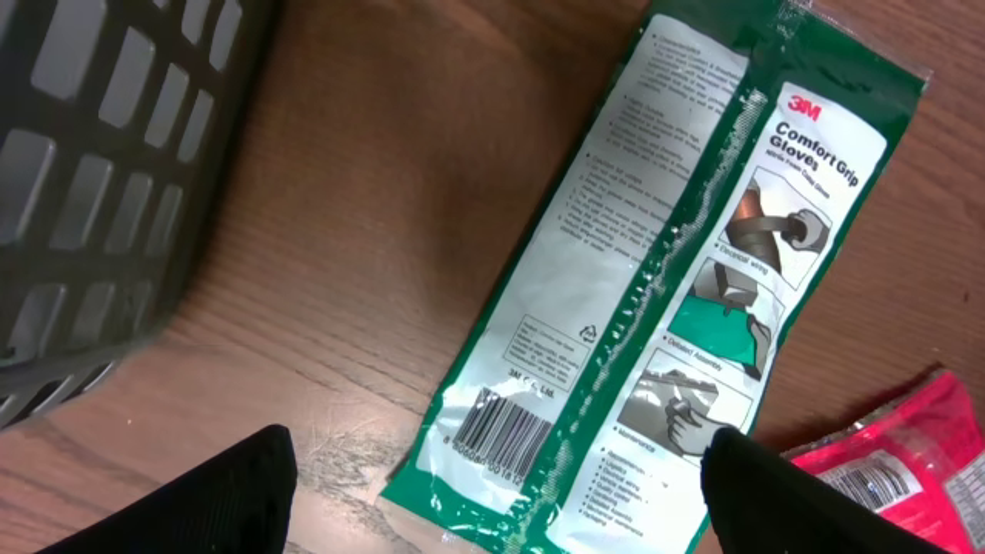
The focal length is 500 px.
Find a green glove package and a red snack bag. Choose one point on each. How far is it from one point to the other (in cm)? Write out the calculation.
Green glove package: at (668, 266), depth ≈ 22.9 cm
Red snack bag: at (901, 462), depth ≈ 22.9 cm
Difference in the image plane ≈ 14.1 cm
Depth difference = 22.9 − 22.9 = 0.0 cm
Straight-line distance = √(difference in the image plane² + depth difference²) = √(14.1² + 0.0²) = 14.1 cm
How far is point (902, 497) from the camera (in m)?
0.221
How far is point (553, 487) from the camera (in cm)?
22.5
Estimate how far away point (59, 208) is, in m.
0.129
